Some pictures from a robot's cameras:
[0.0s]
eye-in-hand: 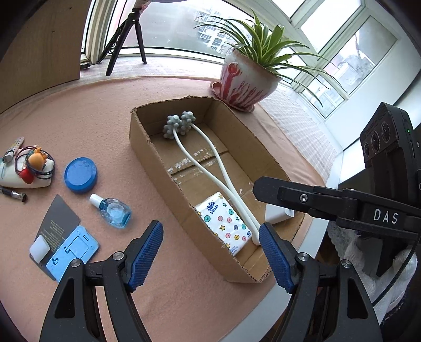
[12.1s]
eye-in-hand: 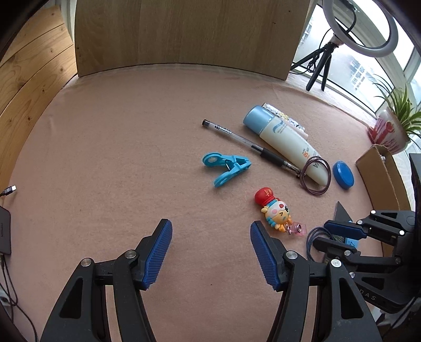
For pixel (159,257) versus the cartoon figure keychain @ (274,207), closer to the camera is pixel (159,257).
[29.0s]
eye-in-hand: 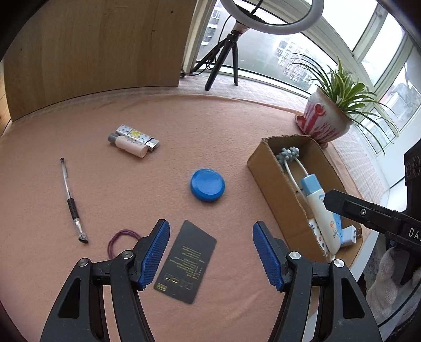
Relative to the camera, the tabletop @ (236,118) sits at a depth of thirty-five centimetres.
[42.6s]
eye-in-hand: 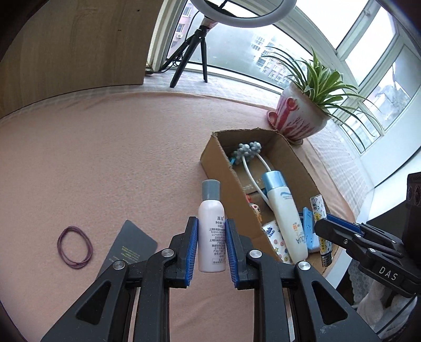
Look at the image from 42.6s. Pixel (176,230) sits twenty centimetres from the camera.
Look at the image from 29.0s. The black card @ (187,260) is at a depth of eighteen centimetres.
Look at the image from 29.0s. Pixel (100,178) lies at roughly nineteen centimetres from the camera.
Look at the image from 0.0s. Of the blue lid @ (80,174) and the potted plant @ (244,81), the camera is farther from the potted plant.
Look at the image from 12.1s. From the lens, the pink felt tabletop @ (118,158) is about sixteen centimetres away.
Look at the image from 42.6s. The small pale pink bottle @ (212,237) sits ten centimetres from the camera.
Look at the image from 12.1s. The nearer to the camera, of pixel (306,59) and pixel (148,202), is pixel (148,202).
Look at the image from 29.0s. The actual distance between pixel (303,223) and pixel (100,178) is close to twenty-nine centimetres.
